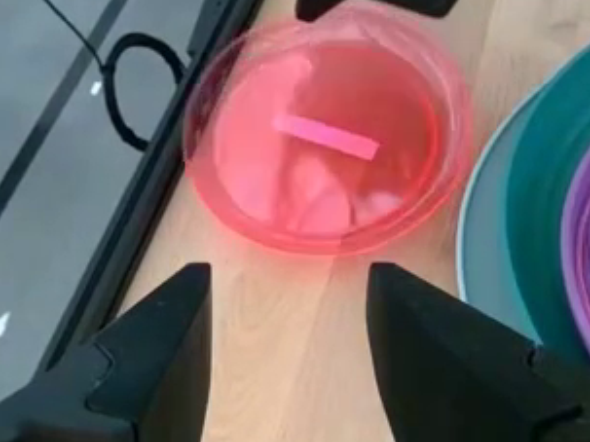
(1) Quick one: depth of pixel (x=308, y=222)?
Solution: Looks like 13.7 in.
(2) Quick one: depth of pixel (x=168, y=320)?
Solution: Looks like 3.2 in.
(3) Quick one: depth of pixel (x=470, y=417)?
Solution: Looks like 2.9 in.
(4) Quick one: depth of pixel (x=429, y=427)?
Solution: Looks like 3.4 in.
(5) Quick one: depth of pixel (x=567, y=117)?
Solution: Looks like 11.7 in.
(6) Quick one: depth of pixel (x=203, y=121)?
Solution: Looks like 15.7 in.
